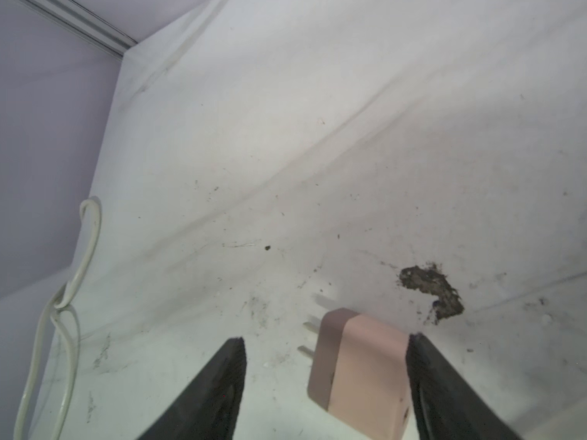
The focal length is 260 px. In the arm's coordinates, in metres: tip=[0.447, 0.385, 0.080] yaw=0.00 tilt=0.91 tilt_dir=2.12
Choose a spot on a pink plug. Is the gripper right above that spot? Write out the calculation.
Pink plug: pixel (362, 371)
Spot straight below the gripper: (360, 334)
Gap right in the image ≈ 0.001 m
Gap up in the image ≈ -0.015 m
Image right, in the arm's axes = (cos(yaw), sin(yaw)) = (cos(0.00), sin(0.00)) = (1.000, 0.000)
Image up, in the arm's axes = (-sin(yaw), cos(yaw)) = (0.000, 1.000)
Move = gap right × image right + gap up × image up = 0.001 × (1.000, 0.000) + (-0.015) × (0.000, 1.000) = (0.001, -0.015) m
Goal = tip + move = (0.447, 0.385) + (0.001, -0.015) = (0.448, 0.370) m
Distance to move = √(0.001² + (-0.015)²) = 0.015 m
Lined up (within 0.02 m)? 0.015 < 0.02, so yes
